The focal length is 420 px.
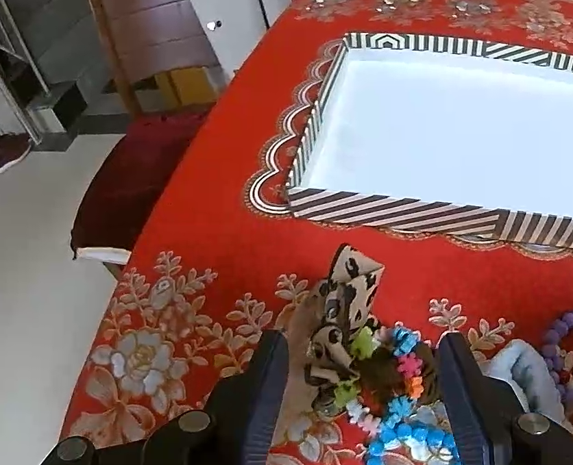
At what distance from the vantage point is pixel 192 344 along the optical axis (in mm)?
276

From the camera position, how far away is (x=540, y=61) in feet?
1.16

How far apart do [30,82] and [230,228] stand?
2163mm

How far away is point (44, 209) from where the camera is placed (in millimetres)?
1611

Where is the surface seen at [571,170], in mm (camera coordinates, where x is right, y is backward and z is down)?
(236, -294, -55)

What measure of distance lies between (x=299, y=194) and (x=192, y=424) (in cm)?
22.4

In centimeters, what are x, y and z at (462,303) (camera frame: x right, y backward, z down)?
(11.3, -25.4, 4.6)

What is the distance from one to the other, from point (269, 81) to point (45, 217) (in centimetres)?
151.6

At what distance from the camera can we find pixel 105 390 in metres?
0.27

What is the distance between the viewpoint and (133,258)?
33.1cm

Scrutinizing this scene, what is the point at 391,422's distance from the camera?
0.21 meters

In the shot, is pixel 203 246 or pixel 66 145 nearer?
pixel 203 246

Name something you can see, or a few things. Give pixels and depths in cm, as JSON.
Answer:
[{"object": "striped tray", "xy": [497, 224], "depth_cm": 25.5}, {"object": "red floral tablecloth", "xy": [503, 275], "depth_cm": 25.8}]

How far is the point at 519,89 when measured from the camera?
1.188ft

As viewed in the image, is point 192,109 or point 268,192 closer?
point 268,192

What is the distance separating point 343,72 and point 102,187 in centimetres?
67.6

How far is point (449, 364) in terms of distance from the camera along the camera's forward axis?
0.328 feet

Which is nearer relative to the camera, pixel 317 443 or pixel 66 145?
pixel 317 443
